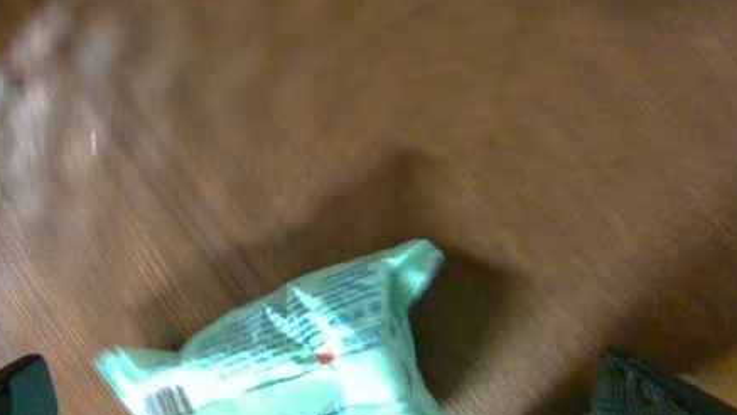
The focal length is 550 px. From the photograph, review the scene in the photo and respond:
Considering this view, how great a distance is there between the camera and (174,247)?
19.6 cm

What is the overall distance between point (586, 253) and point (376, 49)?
93mm

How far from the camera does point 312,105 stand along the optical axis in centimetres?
18.4

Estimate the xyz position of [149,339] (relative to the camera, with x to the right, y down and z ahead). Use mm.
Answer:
(-82, 49, 200)

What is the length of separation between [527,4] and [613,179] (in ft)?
0.198

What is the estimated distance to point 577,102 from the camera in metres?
0.172

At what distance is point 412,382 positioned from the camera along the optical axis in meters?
0.146

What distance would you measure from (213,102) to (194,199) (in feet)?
0.117

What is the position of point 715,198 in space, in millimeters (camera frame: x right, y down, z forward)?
(103, -3, 169)

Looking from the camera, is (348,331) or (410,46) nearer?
(348,331)

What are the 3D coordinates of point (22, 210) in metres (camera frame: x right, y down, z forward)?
(-0.135, 0.001, 0.204)

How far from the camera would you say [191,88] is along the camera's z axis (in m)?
0.190

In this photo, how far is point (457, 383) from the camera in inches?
7.27

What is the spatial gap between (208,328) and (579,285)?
11.9 centimetres

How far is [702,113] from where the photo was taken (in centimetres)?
16.8

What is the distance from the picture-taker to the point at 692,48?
16.7 centimetres

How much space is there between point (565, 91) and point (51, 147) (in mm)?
185

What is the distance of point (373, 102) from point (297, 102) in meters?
0.026

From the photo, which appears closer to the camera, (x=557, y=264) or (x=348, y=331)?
(x=348, y=331)

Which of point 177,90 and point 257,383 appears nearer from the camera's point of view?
point 257,383

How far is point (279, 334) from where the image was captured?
0.165 meters
